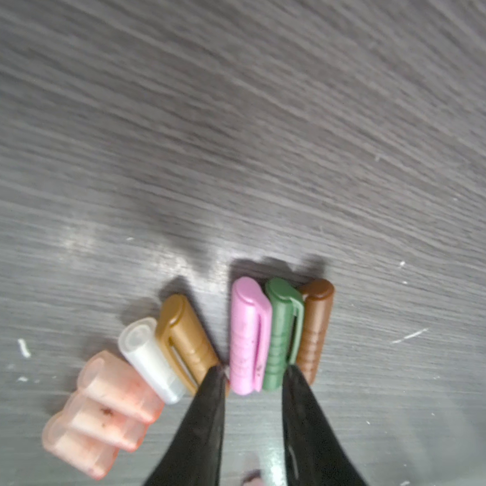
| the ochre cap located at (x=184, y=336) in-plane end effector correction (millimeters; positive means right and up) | -25, 4 |
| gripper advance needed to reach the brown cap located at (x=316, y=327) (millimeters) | 28 |
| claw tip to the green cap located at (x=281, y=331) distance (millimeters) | 28 |
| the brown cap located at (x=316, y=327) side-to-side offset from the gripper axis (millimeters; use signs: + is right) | 29 |
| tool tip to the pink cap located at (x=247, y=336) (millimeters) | 21 |
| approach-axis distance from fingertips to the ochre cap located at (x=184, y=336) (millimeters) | 16 |
